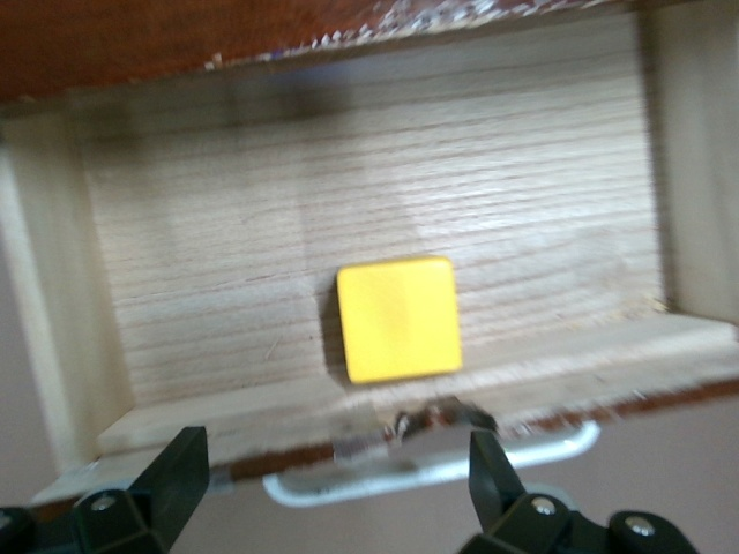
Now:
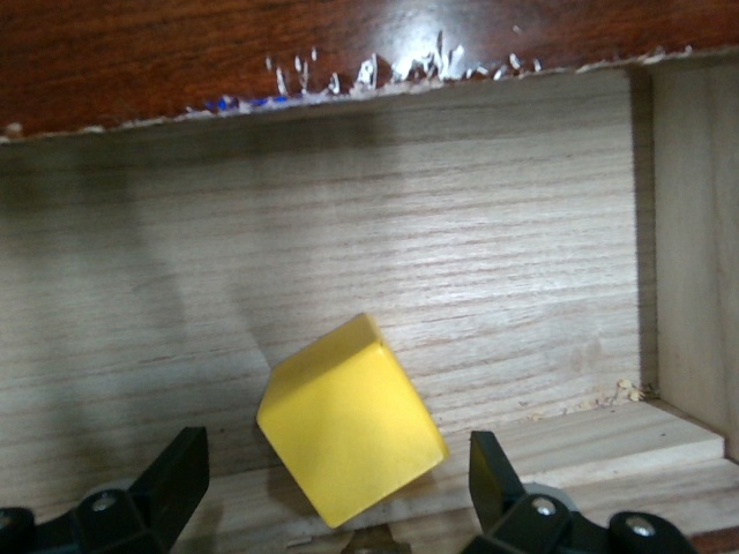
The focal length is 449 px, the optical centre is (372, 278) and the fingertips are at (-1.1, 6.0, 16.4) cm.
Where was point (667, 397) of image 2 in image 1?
[685, 305]
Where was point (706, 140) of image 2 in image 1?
[702, 79]
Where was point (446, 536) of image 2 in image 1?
[502, 397]
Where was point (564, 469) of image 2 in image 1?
[598, 351]
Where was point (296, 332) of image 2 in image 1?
[369, 254]
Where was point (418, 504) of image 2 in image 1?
[477, 378]
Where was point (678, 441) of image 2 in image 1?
[695, 329]
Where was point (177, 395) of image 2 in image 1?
[275, 308]
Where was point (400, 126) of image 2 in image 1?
[448, 86]
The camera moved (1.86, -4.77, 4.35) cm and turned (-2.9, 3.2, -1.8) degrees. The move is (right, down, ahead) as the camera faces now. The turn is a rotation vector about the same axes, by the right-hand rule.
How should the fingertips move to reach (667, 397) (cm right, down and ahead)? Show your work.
In image 1: (685, 305)
Lens distortion: small
Without the rotation = (685, 305) rotated by (2.9, -3.2, 1.8) degrees = (648, 291)
Parallax in y = 291 - 397 = -106 px
Pixels from centre = 291 - 278 = 13 px
Depth = (focal length · move down - pixels from centre · move ahead) / parallax = (449 · (-4.77) - 13 · 4.35) / (-106) = (-2141.73 - 56.55) / (-106) = -2198.28 / (-106) = 20.7 cm
Right of the camera ≈ 13.8 cm
Down from the camera ≈ 5.6 cm
Offset = (right, down, depth) - fingertips = (13.8, 5.6, 20.7) - (-1.1, 6.0, 16.4) = (14.9, -0.4, 4.3) cm
Between the fingers? no
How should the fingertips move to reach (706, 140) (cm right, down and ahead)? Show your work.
In image 1: (702, 79)
Lens distortion: small
Without the rotation = (702, 79) rotated by (2.9, -3.2, 1.8) degrees = (678, 70)
Parallax in y = 70 - 140 = -70 px
Pixels from centre = 70 - 278 = -208 px
Depth = (focal length · move down - pixels from centre · move ahead) / parallax = (449 · (-4.77) - (-208) · 4.35) / (-70) = (-2141.73 - (-904.8)) / (-70) = -1236.93 / (-70) = 17.7 cm
Right of the camera ≈ 13.3 cm
Down from the camera ≈ -5.6 cm
Offset = (right, down, depth) - fingertips = (13.3, -5.6, 17.7) - (-1.1, 6.0, 16.4) = (14.4, -11.6, 1.3) cm
Between the fingers? no
